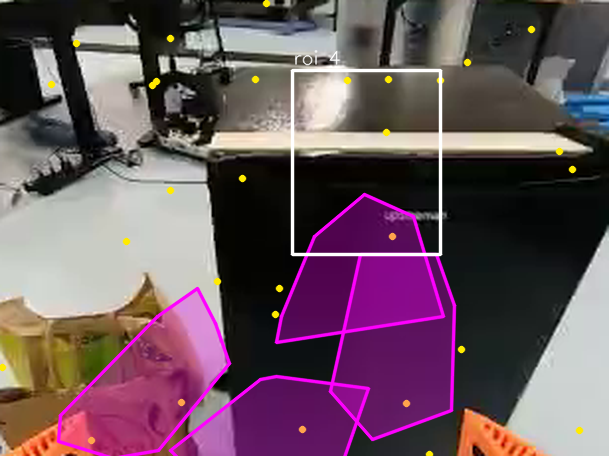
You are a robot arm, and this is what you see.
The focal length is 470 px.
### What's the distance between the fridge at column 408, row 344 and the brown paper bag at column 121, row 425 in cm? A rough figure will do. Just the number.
56

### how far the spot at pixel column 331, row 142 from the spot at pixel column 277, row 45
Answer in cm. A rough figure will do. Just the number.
475

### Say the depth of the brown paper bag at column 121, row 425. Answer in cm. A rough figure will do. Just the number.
82

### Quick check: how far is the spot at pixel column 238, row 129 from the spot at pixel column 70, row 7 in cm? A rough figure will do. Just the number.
159

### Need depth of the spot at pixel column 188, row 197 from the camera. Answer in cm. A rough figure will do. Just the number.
217

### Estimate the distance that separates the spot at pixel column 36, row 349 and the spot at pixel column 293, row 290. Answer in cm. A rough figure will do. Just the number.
76

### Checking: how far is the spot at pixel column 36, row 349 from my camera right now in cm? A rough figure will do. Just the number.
101

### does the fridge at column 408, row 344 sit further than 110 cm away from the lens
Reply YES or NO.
NO

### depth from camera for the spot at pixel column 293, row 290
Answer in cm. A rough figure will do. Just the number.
59

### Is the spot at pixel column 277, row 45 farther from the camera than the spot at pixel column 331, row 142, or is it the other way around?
spot at pixel column 277, row 45

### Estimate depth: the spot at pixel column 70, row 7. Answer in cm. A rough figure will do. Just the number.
181

